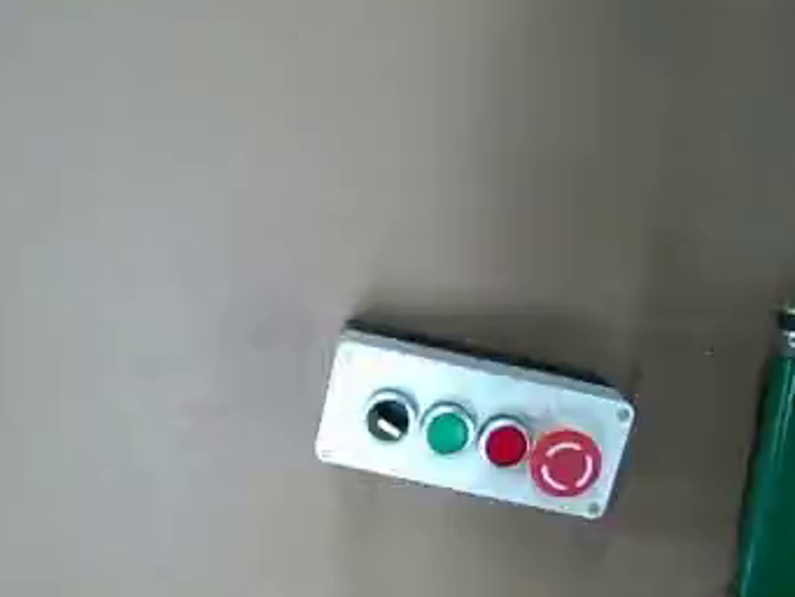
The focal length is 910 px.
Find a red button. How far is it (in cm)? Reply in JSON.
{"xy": [563, 460], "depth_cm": 48.8}
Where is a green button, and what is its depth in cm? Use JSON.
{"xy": [448, 432], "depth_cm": 49.7}
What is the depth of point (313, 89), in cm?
52.9
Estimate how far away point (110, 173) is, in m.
0.541
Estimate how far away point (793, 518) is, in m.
0.521
